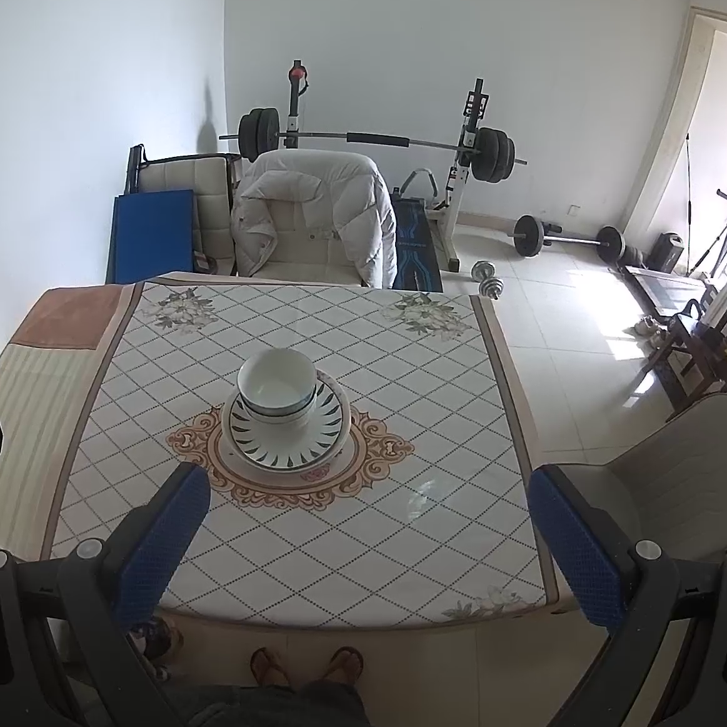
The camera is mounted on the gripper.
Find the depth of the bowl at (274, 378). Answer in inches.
roughly 21 in
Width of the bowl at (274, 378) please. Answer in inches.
roughly 4 in
